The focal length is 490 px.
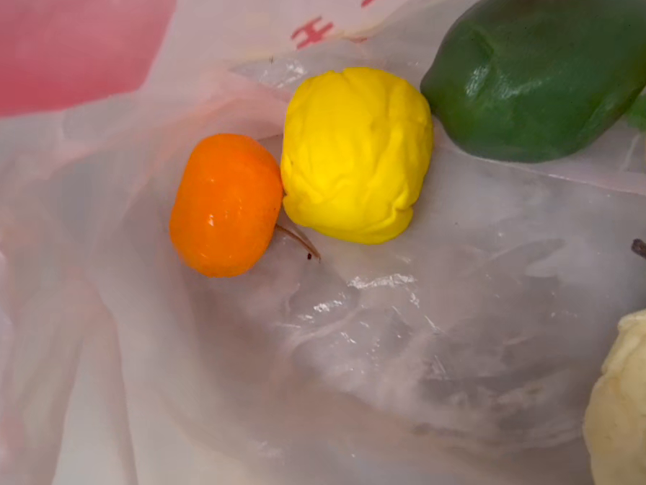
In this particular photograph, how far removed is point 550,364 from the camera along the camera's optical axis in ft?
0.682

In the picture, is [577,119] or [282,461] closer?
[577,119]

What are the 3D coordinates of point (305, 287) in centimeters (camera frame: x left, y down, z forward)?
(0.9, 2.2, 24.2)

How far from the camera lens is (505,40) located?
0.186m

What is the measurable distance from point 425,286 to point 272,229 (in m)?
0.076

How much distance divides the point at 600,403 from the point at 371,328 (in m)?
0.100

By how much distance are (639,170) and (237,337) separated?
7.76 inches

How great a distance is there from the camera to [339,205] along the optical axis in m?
0.199

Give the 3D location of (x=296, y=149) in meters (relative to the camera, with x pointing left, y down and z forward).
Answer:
(0.011, -0.035, 0.200)

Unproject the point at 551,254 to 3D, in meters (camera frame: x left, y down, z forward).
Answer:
(-0.100, 0.006, 0.219)

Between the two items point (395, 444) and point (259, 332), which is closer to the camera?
point (395, 444)

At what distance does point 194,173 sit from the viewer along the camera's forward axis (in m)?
0.216

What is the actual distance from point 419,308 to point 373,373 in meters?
0.035

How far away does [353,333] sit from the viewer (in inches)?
9.07

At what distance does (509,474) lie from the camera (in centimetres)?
20.0

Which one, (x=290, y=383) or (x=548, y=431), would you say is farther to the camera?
(x=290, y=383)

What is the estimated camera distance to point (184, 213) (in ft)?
0.713

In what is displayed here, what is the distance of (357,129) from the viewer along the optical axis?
0.639 feet

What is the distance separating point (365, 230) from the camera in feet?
0.681

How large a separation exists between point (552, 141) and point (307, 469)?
0.167 metres

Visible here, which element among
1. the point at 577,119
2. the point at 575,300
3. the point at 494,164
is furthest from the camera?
the point at 494,164

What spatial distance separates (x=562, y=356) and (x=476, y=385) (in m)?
0.037

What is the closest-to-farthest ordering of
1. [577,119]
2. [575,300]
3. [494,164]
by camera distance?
[577,119]
[575,300]
[494,164]
